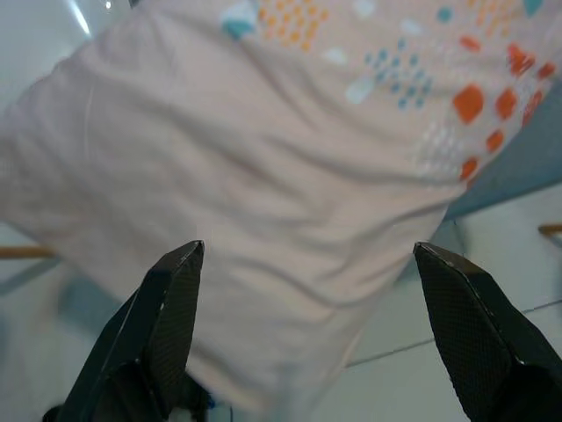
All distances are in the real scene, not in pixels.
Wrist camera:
Operator: Find the distance between the spot at (436, 268) and the spot at (437, 205). Answer in a sentence.
Robot: The distance is about 17.3 cm.
Operator: Compare the depth of the spot at (506, 54) and the spot at (175, 383). Which is farther? Answer in a sentence.
Robot: The spot at (506, 54) is more distant.
Operator: Of the spot at (437, 205) and the spot at (462, 395), which one is farther from the camera? Answer in a sentence.
Robot: The spot at (437, 205), it's more distant.
Operator: The spot at (517, 236) and the spot at (175, 363): which of them is farther from the lens? Answer in a sentence.
Robot: The spot at (517, 236) is the more distant one.
Operator: Is the spot at (436, 268) out past 7 cm from the camera?
Robot: yes
Operator: Estimate the real-world distance between the spot at (175, 383) and the spot at (462, 395). Tell me briefly.
Robot: Around 6.8 cm, point to point.
